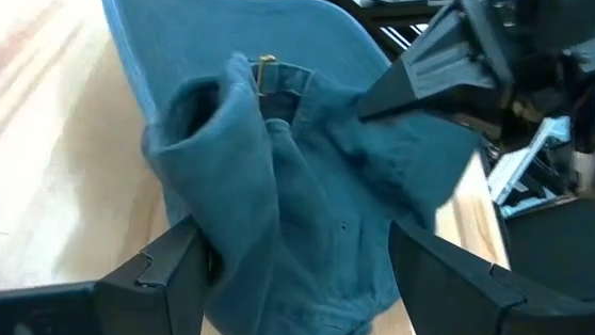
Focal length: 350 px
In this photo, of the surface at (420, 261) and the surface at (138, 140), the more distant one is the surface at (138, 140).
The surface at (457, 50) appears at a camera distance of 153 mm.
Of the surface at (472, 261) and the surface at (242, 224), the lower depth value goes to the surface at (472, 261).
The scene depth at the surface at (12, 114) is 131 mm.
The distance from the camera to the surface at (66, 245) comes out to 123 mm.
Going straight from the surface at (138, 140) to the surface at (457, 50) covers 149 mm.
